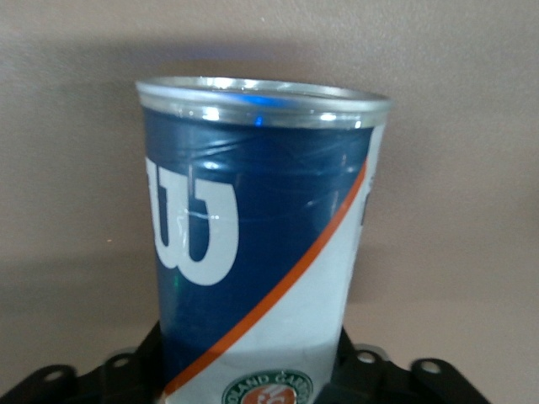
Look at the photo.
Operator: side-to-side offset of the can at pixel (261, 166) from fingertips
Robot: right 0.3 in
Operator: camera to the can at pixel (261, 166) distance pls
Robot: roughly 3.1 in
